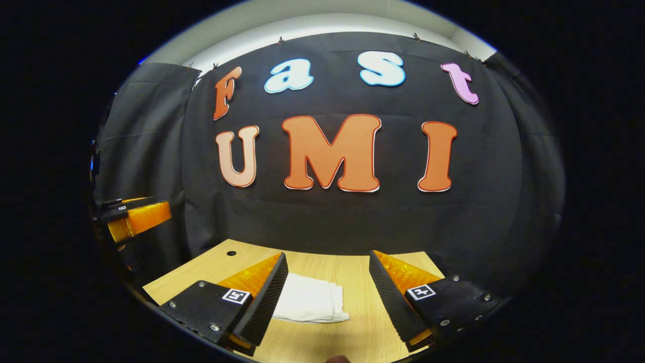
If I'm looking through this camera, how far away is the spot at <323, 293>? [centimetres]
41.0 centimetres
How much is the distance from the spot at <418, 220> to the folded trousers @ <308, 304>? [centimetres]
56.2 centimetres
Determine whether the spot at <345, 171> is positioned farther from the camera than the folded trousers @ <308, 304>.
yep
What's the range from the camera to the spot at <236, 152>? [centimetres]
66.9 centimetres
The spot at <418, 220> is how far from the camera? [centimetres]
59.6 centimetres
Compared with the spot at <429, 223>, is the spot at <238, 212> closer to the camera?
nope
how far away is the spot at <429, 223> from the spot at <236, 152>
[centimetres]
95.6 centimetres
